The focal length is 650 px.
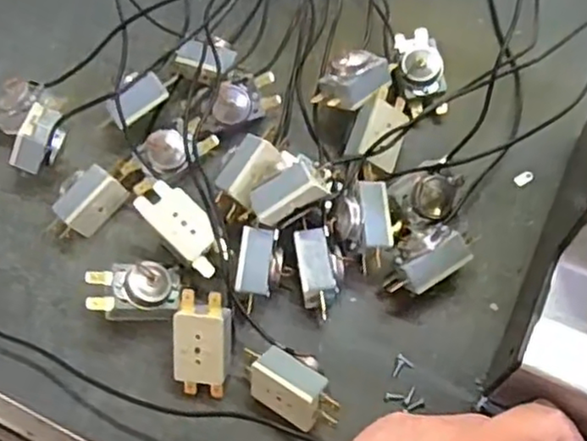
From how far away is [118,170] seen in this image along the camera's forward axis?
40.0cm

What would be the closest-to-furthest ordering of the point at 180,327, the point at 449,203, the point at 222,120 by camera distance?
the point at 180,327, the point at 449,203, the point at 222,120

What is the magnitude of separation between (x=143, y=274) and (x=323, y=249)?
0.100 m

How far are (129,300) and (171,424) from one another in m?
0.070

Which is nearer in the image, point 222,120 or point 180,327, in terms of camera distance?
point 180,327

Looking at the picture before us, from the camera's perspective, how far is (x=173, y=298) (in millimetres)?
361

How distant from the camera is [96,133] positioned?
0.423 metres

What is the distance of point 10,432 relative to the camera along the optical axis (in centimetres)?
38.9

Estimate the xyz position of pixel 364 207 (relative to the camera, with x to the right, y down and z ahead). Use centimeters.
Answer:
(3.9, -0.7, 35.5)

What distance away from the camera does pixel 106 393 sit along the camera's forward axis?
1.180 feet

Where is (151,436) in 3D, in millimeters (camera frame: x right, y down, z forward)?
(-76, 115, 344)

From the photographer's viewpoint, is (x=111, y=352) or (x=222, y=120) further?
(x=222, y=120)

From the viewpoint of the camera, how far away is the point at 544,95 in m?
0.413

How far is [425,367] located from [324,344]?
0.056 metres

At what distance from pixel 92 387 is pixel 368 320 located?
0.159 m

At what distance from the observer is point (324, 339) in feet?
1.198

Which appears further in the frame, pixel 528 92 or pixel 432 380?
pixel 528 92

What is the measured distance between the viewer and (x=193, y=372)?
0.341 m

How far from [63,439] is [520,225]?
0.299 m

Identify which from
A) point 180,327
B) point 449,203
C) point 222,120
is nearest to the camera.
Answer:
point 180,327

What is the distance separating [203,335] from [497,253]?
0.176 meters

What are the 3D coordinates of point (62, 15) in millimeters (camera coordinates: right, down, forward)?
(-172, -152, 480)

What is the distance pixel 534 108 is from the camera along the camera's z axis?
1.346 feet
